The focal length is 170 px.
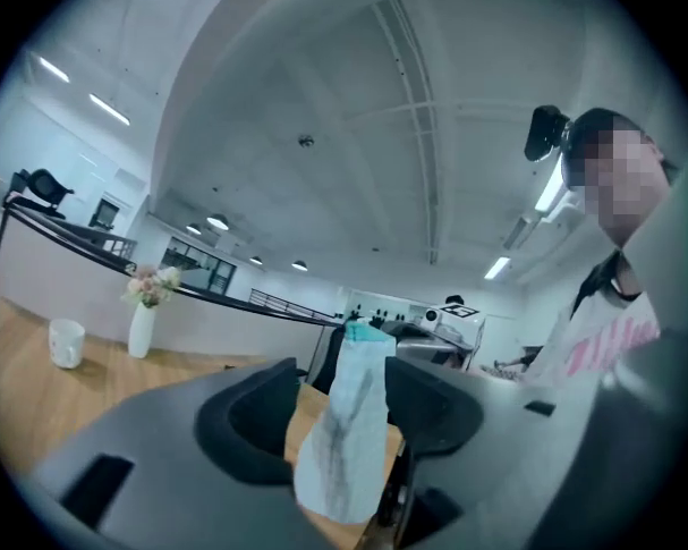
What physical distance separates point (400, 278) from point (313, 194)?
11.408 feet

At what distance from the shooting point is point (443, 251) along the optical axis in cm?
413.6

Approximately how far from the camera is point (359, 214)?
3.91m

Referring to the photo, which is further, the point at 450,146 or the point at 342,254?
the point at 342,254

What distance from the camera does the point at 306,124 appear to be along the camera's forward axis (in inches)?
80.90

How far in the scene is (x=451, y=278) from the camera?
4.66 meters

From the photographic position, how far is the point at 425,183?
2274mm

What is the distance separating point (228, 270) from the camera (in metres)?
5.42

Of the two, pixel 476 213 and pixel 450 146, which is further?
pixel 476 213

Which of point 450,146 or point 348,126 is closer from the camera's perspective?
point 450,146

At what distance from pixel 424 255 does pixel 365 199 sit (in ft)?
8.54

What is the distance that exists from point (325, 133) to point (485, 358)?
248.64 inches

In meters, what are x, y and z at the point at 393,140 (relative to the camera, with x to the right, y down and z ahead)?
(0.730, -1.946, 2.043)

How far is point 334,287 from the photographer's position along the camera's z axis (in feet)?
19.54

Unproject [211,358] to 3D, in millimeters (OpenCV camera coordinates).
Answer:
(-555, 355, 564)

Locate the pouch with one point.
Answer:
(345, 441)

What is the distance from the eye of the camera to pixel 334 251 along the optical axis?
605.6 centimetres

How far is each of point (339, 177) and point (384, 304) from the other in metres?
4.14
